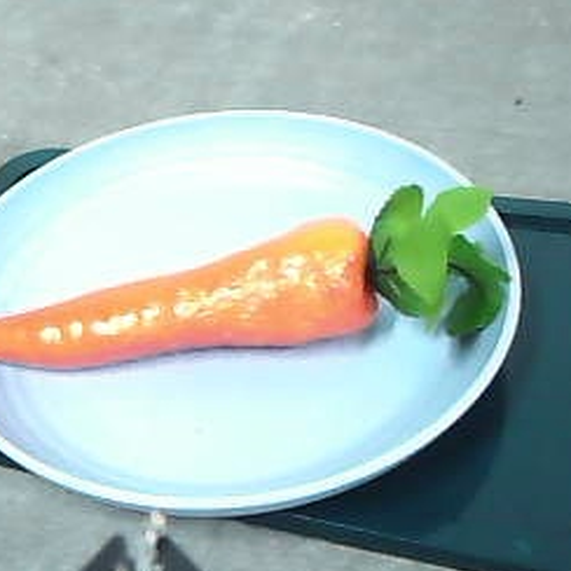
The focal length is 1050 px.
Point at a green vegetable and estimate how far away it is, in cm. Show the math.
Location: (417, 239)
Endpoints: (441, 193), (441, 312)
Span in the image = 312 - 193 = 119 px
Real span ~ 3.5 cm
Distance from the camera = focal length * real span / span in the image = 1050 * 3.5 / 119 = 30.9 cm
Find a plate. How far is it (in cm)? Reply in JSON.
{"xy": [237, 431], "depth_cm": 33.6}
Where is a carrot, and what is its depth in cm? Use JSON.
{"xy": [303, 286], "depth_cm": 33.3}
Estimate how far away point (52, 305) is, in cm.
38.4
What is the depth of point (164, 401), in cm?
34.9
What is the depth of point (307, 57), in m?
0.491
